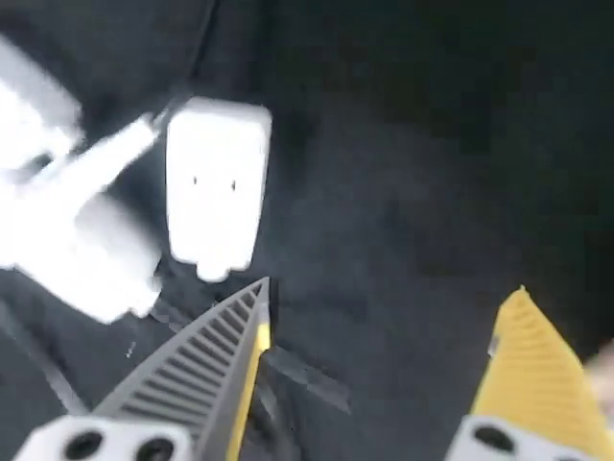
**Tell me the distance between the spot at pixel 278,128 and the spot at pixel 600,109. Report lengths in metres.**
0.103 metres or so.

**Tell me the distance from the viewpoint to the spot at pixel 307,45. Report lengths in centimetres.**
14.3 centimetres, roughly.

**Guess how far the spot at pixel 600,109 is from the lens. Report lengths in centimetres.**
Its depth is about 13.8 centimetres.

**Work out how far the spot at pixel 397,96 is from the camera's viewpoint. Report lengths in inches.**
About 5.7 inches from the camera.

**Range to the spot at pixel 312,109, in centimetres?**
Depth: 15.0 centimetres.

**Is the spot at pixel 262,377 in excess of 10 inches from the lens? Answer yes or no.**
no

